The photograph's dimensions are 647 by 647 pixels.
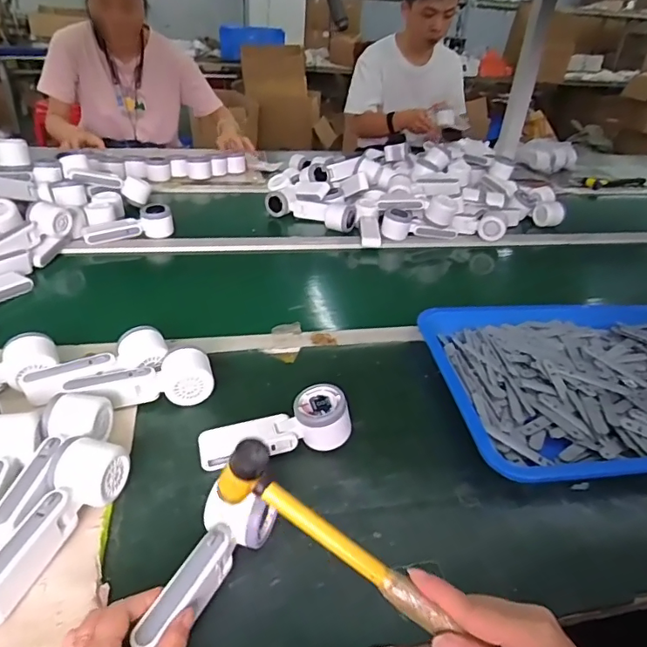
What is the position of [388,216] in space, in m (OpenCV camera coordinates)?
(0.137, -0.226, 1.068)

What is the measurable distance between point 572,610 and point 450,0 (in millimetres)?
1730

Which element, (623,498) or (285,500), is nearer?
(285,500)

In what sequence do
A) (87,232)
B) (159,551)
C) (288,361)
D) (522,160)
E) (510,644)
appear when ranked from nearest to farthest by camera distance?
(510,644) → (159,551) → (288,361) → (87,232) → (522,160)

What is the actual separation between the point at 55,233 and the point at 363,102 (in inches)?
55.30

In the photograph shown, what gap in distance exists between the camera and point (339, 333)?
773mm

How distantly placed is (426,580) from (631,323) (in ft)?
2.215

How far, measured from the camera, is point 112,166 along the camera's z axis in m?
1.261

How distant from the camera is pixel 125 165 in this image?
1.284m

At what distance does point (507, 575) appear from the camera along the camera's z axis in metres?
0.465

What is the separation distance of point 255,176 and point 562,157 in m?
1.027

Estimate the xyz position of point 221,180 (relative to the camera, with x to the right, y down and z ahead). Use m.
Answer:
(-0.283, -0.398, 1.409)

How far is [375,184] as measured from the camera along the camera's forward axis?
1.197 meters

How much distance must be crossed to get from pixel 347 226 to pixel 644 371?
63.1 centimetres

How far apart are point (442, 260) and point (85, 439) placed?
0.875 metres

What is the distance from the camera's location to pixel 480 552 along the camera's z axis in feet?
1.580

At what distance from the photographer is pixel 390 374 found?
69.1 centimetres

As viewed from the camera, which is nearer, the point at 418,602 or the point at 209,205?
the point at 418,602

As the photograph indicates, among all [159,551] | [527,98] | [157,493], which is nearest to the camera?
[159,551]

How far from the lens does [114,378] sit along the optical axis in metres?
0.592

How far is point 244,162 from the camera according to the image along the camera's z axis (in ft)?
4.695

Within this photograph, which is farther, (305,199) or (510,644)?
(305,199)

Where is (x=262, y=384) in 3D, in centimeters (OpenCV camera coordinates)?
(-8.3, 8.3, 67.9)
